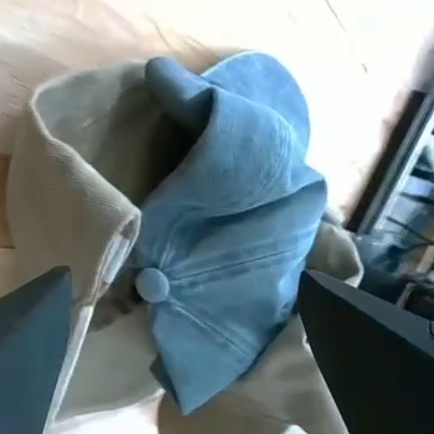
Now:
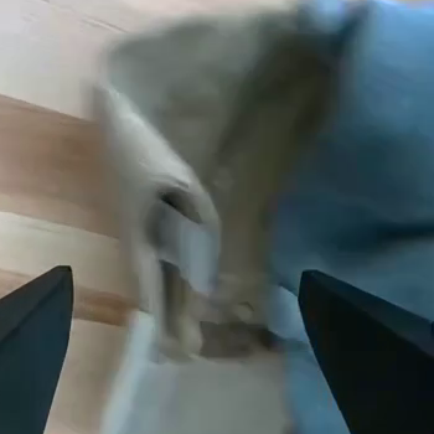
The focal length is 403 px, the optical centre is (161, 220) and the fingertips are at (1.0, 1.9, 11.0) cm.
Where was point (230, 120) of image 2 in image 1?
[101, 144]
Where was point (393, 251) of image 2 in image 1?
[214, 233]
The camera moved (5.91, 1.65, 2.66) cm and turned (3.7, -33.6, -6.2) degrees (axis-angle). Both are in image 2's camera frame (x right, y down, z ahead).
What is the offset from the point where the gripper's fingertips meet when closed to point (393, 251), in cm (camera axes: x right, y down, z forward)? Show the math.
In image 1: (214, 233)
Lens distortion: small
Corrected for the turn = (214, 233) rotated by (-3.7, 33.6, 6.2) degrees = (509, 292)
Shift in x = 509 - 393 = 116 px
Pixels from centre = 509 - 161 = 348 px
Depth = (focal length * move right - pixels from centre * move ahead) / shift = (403 * 5.91 - 348 * 2.66) / 116 = (2381.73 - 925.68) / 116 = 1456.05 / 116 = 12.6 cm
Right of the camera = (x - centre x) * depth / focal length = (393 - 161) * 12.6 / 403 = 7.3 cm
Down from the camera = (y - centre y) * depth / focal length = (251 - 220) * 12.6 / 403 = 1.0 cm
From the fingertips = (right, down, depth) - fingertips = (7.3, 1.0, 12.6) - (1.0, 1.9, 11.0) = (6.3, -0.9, 1.6) cm
Between the fingers? no
